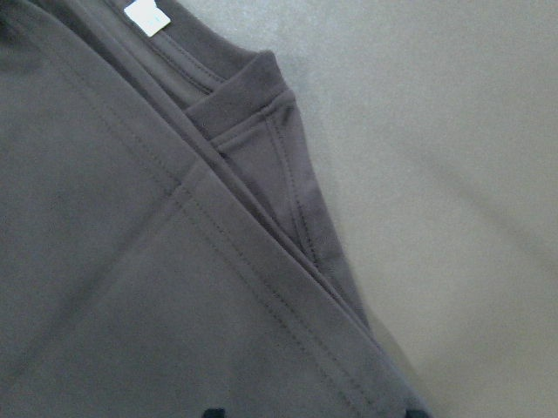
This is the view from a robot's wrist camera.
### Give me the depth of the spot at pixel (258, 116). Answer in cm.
about 16.5 cm

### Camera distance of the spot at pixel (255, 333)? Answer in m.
about 0.155 m

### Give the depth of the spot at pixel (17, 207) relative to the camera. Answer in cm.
about 17.5 cm

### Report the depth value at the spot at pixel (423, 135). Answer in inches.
about 6.3 in

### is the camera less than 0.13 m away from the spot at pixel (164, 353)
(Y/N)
N

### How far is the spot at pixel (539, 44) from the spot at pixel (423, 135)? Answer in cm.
about 5.8 cm

